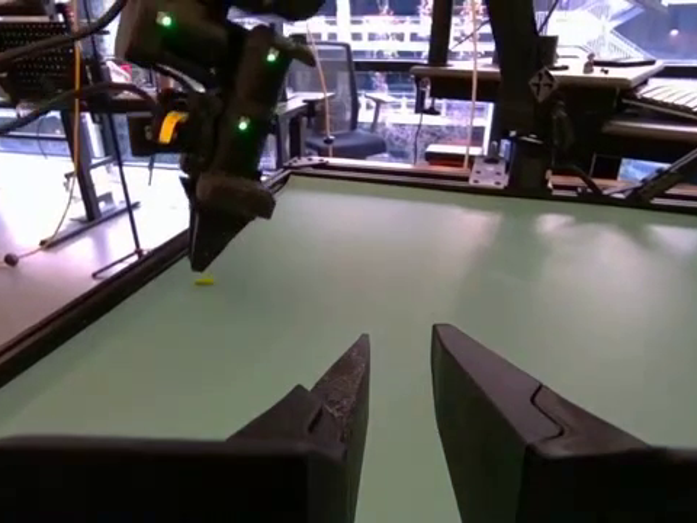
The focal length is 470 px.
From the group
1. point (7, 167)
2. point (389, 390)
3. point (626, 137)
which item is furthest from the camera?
point (7, 167)

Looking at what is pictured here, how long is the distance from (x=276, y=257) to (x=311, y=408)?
44.1cm

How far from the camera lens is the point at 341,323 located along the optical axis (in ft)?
1.286

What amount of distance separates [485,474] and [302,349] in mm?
296

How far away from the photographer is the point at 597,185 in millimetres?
694

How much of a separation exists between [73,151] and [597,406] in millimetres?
2816

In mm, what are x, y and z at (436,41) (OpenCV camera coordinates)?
(202, -508, 1087)

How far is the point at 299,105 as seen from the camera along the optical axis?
215.3 cm

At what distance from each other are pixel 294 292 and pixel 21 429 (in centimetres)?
22.7

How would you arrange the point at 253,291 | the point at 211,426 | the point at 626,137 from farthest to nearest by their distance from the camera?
the point at 626,137, the point at 253,291, the point at 211,426

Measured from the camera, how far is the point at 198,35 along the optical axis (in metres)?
0.356

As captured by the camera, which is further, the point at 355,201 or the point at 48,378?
the point at 355,201

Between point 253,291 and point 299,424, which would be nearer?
point 299,424

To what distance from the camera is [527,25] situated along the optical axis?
1.778ft

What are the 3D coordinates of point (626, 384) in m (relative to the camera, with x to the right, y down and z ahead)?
(0.194, 0.085, 0.325)

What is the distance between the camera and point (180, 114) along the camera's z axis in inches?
14.91

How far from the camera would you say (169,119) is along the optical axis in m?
0.375

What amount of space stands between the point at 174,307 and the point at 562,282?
0.364 meters

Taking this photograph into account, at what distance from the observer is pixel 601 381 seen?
32.8 centimetres

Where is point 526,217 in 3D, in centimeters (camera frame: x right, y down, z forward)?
(23.2, -5.8, 61.4)

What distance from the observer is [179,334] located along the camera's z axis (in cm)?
37.5

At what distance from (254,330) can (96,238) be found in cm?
267.4

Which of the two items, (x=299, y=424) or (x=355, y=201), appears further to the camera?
(x=355, y=201)
